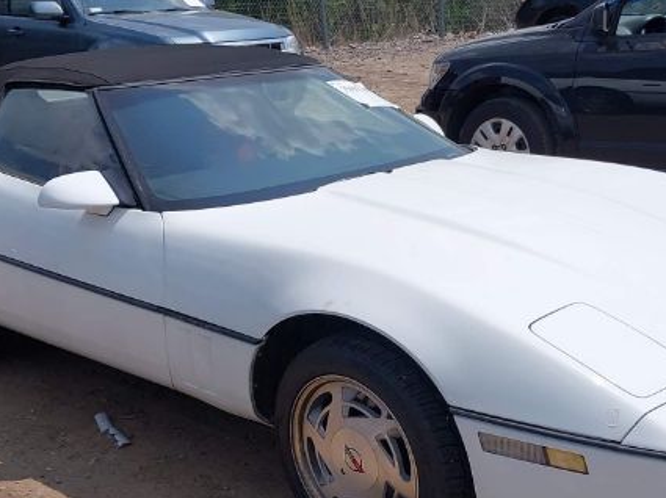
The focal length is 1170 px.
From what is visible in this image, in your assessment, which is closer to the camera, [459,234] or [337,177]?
[459,234]

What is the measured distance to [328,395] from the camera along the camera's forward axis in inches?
138

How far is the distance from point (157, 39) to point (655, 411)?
785cm

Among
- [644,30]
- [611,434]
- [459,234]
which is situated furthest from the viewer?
[644,30]

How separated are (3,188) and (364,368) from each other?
209cm

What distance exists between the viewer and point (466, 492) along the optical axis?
3195 mm

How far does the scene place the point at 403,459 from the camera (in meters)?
3.32

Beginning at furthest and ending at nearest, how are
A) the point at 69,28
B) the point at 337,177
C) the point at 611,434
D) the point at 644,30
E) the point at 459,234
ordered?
1. the point at 69,28
2. the point at 644,30
3. the point at 337,177
4. the point at 459,234
5. the point at 611,434

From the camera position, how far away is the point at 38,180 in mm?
4639

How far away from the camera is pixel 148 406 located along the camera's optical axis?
192 inches

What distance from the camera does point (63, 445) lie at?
455cm

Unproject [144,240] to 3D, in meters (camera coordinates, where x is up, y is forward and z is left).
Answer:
(0.03, 4.03, 0.64)

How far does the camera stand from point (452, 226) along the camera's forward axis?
3.71m

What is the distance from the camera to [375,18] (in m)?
21.0

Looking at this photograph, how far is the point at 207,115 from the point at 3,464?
150cm

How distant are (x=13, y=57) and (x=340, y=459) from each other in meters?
8.36

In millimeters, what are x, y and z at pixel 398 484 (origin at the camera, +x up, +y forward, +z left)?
(-678, 3346, -189)

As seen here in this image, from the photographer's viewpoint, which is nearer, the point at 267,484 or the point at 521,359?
the point at 521,359

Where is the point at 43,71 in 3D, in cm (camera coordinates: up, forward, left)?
(71, 484, 116)

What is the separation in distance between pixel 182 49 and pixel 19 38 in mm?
6272

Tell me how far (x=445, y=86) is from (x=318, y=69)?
308 centimetres

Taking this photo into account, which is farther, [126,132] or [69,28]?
[69,28]

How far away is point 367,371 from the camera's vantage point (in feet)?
10.7
